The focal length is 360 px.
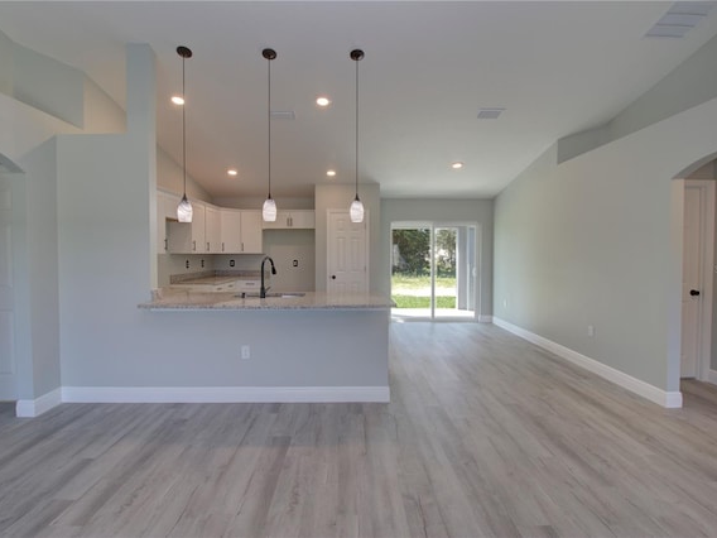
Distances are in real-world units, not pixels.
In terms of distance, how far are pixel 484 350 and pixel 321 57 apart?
4.10m

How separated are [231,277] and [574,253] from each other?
5.41 metres

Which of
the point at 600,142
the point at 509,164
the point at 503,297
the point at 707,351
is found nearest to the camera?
the point at 707,351

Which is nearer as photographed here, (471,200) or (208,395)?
(208,395)

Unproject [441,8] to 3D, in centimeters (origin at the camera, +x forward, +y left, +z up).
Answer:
(269, -62, 197)

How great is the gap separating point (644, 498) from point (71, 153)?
4786 millimetres

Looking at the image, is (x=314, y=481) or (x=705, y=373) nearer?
(x=314, y=481)

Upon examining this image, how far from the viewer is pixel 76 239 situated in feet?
10.3

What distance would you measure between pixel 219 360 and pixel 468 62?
3537mm

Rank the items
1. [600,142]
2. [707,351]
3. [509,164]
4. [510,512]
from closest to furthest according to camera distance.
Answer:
[510,512], [707,351], [600,142], [509,164]

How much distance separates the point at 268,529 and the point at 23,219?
10.2ft

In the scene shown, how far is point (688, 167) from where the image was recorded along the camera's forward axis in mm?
2999

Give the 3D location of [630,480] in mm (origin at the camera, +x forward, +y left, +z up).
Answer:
(2117, -1609, -1251)

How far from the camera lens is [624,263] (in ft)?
12.2

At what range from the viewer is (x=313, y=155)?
5109 mm

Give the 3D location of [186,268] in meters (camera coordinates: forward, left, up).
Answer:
(5.69, 2.77, 0.01)

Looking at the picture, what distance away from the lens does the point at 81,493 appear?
1.97 meters

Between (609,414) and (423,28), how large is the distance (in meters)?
3.54

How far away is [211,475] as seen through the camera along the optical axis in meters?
2.13

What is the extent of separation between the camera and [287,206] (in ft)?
22.0

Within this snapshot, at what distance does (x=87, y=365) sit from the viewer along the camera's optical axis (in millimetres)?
3166

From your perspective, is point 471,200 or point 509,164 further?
point 471,200

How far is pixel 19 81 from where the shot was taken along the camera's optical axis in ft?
10.4
